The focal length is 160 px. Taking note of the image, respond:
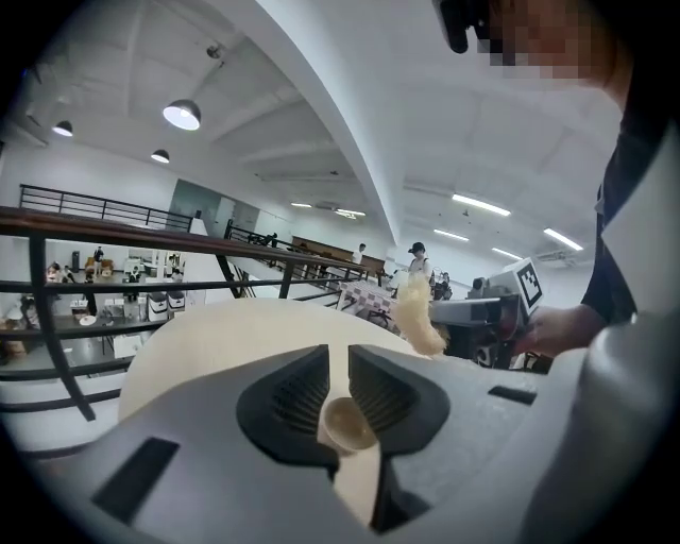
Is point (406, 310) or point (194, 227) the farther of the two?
point (194, 227)

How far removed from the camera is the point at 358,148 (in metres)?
1.172

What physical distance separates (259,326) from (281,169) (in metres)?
4.737

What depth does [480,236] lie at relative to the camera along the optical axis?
14.559 ft

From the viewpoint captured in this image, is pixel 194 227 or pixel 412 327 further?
pixel 194 227

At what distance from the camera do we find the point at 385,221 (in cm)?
315.0

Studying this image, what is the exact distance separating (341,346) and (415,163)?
3376 mm

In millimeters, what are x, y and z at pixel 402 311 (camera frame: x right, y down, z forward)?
(69, 46, 164)

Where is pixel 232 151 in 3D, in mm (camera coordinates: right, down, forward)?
(-2764, -3067, 3129)

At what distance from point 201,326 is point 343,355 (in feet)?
1.499

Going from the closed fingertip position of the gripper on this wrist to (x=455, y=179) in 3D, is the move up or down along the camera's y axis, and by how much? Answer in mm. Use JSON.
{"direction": "up", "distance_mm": 1860}

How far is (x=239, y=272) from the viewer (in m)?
4.103

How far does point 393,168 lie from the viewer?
2.187m

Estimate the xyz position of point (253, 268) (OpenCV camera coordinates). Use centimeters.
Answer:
(-222.7, -2.2, 389.3)

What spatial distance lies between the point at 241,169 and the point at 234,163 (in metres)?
0.302

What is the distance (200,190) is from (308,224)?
3637 mm

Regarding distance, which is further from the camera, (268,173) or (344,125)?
(268,173)

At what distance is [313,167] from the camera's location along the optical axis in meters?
3.548

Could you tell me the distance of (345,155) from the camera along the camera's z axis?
1.329 metres

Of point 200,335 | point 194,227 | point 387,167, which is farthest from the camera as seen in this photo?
point 194,227

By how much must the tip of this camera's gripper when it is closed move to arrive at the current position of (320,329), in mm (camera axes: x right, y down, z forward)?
(-83, 195, 517)

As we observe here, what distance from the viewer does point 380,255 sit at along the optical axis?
5347 millimetres

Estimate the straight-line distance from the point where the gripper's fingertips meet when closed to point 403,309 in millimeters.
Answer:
82

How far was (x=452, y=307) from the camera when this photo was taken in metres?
0.158

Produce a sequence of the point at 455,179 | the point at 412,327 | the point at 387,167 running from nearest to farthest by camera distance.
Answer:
the point at 412,327 < the point at 387,167 < the point at 455,179

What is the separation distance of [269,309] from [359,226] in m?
5.205

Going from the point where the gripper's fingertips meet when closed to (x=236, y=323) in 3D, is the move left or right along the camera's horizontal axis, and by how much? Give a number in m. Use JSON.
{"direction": "left", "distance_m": 0.344}
